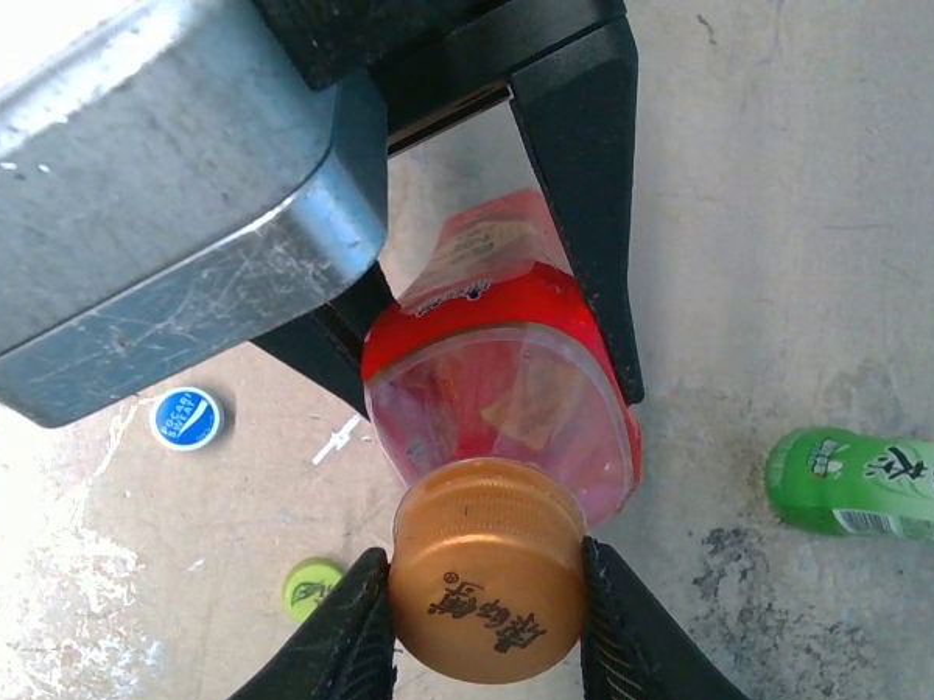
Which fits the blank to make this true, farther from or closer to: 'the small white scrap at pixel (340, 439) is ___ the camera than the orange cap at pixel (488, 591)'?
farther from
Were the green bottle at pixel (838, 481) exchanged with an item placed at the very middle of the picture, in which direction, left or right, would the green bottle at pixel (838, 481) be carried?
left
If a gripper meant to grasp the leftmost of the orange cap at pixel (488, 591) or the small white scrap at pixel (340, 439) in the image slipped onto the other one, which did it end up grasping?
the orange cap
Suppose the gripper grabbed at its current spot and missed the small white scrap at pixel (340, 439); from the camera's view, was the miss to the left or right of the small white scrap at pixel (340, 439)?
right
Which side of the photo is the green bottle at pixel (838, 481) not on, left or right?
left
